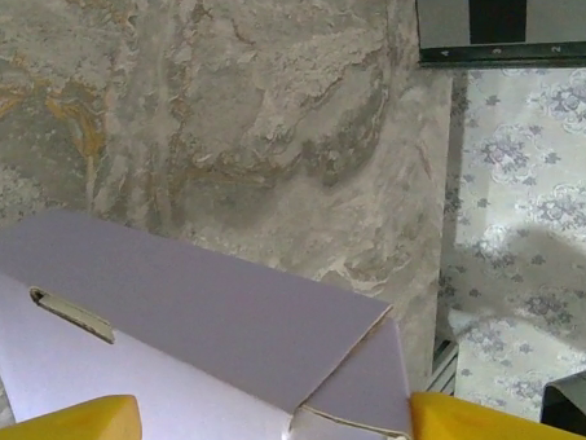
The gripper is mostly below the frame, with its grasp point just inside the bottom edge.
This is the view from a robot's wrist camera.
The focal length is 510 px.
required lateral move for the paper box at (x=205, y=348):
left
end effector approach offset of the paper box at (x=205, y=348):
0.017 m
